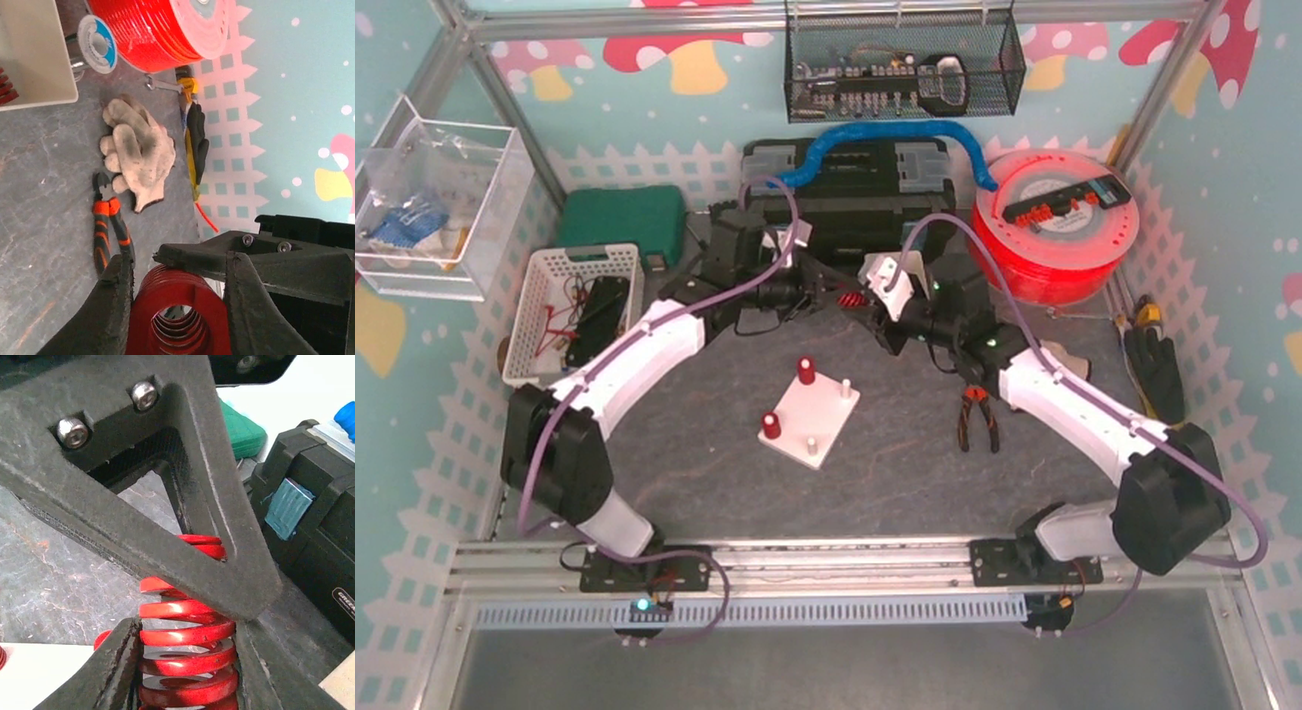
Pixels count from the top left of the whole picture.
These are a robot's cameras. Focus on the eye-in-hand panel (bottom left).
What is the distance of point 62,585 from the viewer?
0.36m

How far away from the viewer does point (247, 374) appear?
0.12 m

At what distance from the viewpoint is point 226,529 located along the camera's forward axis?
2.77 inches

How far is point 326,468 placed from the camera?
1.020ft

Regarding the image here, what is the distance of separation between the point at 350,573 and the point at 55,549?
368 millimetres

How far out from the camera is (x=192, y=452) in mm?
73

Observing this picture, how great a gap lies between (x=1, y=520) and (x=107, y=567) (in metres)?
0.18

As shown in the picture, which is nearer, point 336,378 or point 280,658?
point 280,658

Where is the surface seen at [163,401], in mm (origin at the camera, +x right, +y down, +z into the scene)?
(-3, -32, 70)

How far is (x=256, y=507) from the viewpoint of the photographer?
40.6cm

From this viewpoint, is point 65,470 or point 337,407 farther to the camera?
point 337,407

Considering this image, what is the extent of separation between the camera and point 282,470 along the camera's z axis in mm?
348

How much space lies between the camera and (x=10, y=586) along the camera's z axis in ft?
1.16

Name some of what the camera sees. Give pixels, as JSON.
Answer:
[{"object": "spring", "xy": [186, 637]}]

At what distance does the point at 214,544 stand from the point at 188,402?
3.6 cm

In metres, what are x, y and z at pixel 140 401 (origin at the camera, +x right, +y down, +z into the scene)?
(-0.008, -0.030, 0.065)

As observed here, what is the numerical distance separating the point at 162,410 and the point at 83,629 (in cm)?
31.1

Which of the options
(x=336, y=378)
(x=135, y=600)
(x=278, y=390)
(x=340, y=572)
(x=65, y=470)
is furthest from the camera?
(x=278, y=390)
